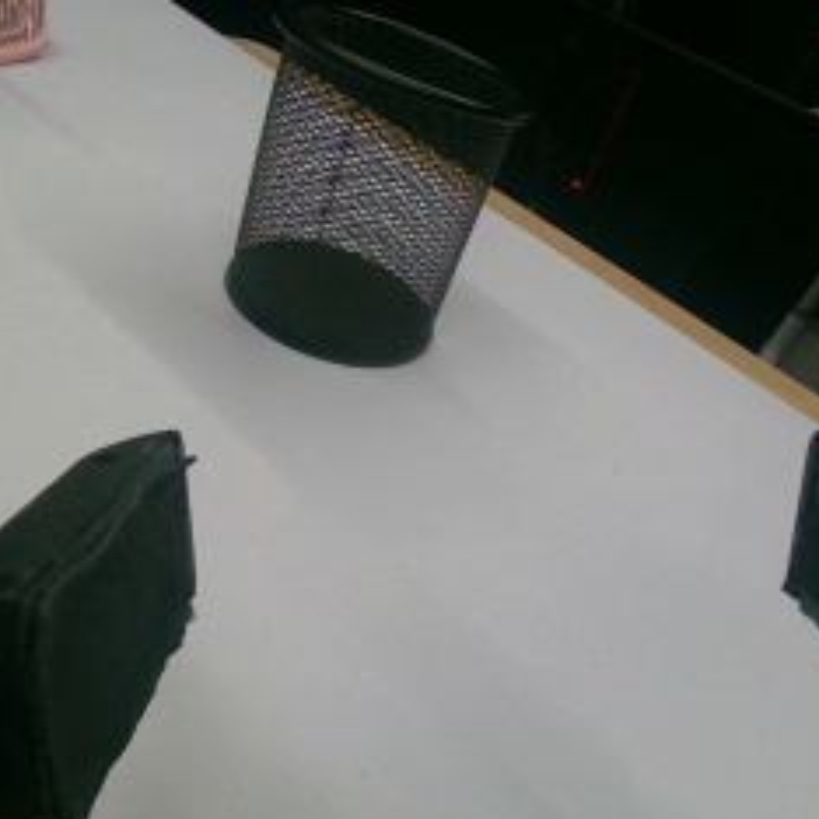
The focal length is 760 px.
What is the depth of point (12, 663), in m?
0.060
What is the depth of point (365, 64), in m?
0.213
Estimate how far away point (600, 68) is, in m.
1.783
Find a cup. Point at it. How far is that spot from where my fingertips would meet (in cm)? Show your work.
Where the fingertips would meet: at (488, 478), depth ~ 11.2 cm
Cup: at (372, 211), depth ~ 24.0 cm
Forward = object depth - fingertip depth = 24.0 - 11.2 = 12.8 cm
Right of the fingertips ~ -2.6 cm
Down from the fingertips ~ -7.5 cm
Distance = sqrt(forward**2 + right**2 + down**2) = sqrt(12.8**2 + (-2.6)**2 + (-7.5)**2) = 15.1 cm
